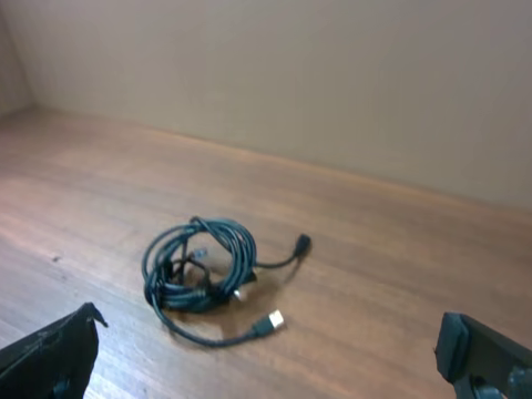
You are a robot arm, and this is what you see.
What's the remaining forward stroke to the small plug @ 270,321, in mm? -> 213
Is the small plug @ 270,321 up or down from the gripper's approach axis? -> down
